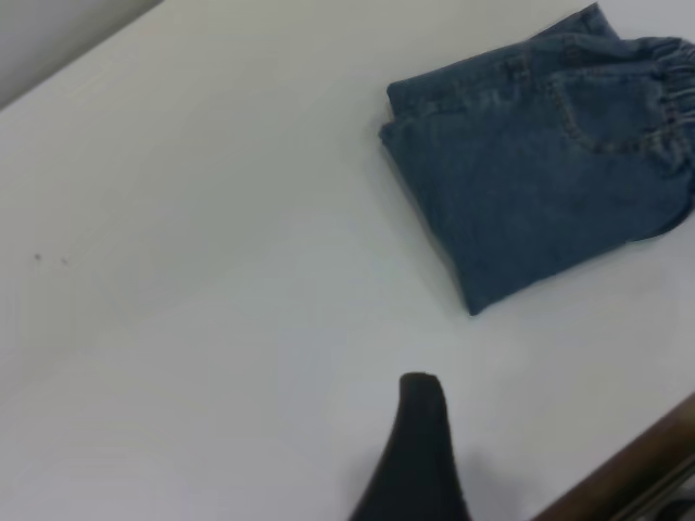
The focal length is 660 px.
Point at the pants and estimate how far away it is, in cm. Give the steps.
Pixel: (532, 164)
Endpoints: (516, 44), (606, 251)
Size in pixels = sqrt((606 - 516)^2 + (251 - 44)^2) = 226 px
Actual size: about 18.4 cm
Distance = focal length * actual size / size in pixels = 660 * 18.4 / 226 = 53.7 cm
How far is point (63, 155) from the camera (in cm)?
58.2
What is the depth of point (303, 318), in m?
0.54
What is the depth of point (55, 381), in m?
0.53
